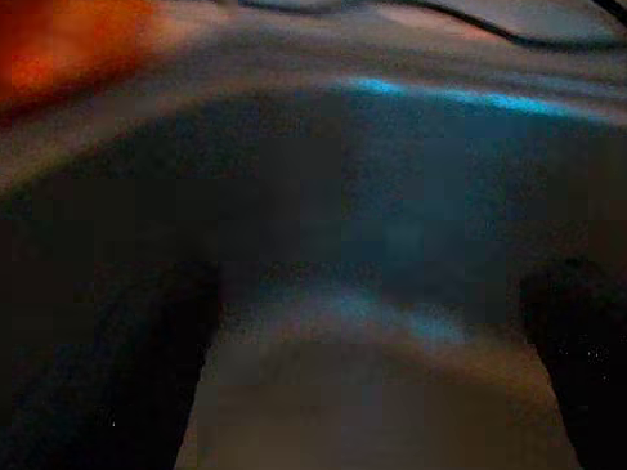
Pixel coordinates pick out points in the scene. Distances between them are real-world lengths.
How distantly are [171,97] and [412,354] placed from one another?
206mm

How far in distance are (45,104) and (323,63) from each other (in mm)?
141

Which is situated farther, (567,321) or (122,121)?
(122,121)

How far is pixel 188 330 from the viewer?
0.087 m

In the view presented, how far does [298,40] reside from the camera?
31.0 cm

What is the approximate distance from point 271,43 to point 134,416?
280 millimetres

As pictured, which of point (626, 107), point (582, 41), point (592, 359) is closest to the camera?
point (592, 359)

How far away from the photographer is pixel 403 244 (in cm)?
30.8

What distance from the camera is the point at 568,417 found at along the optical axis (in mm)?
85

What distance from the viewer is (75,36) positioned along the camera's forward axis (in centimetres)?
24.7

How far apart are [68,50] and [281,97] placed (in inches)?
4.06

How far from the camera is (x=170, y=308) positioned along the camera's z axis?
8.0 cm

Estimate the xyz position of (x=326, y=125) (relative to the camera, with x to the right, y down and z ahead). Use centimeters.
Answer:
(0.7, -6.0, 28.2)

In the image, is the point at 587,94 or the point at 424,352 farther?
the point at 424,352

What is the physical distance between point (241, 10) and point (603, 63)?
23.7 centimetres

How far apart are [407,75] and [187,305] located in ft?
0.727

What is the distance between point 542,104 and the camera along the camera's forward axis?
0.245 m

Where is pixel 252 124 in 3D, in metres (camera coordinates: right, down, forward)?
(-0.033, -0.060, 0.276)

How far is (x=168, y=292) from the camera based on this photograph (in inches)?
3.18

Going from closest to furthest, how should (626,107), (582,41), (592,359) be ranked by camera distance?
(592,359)
(626,107)
(582,41)

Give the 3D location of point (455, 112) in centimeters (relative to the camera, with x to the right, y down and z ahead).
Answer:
(7.3, -6.4, 26.2)

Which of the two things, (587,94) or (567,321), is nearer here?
(567,321)

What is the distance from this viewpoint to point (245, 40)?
0.315 metres
